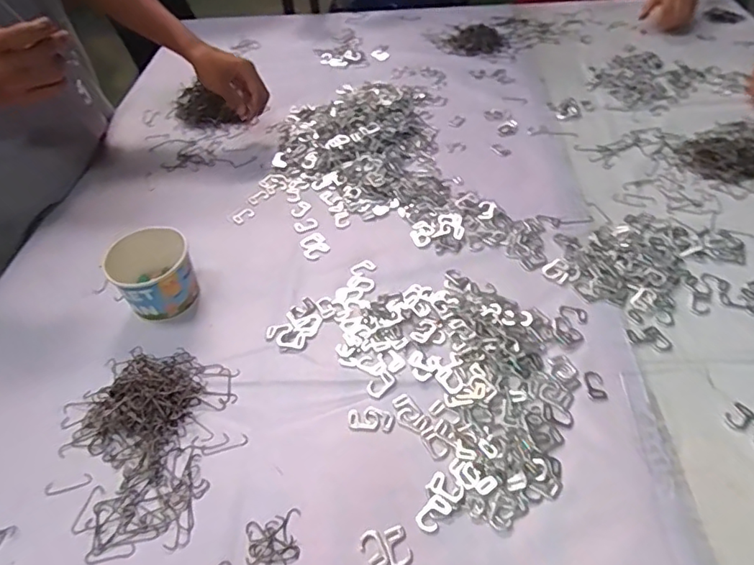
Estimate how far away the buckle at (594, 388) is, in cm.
53.1
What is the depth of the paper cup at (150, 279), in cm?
62.7
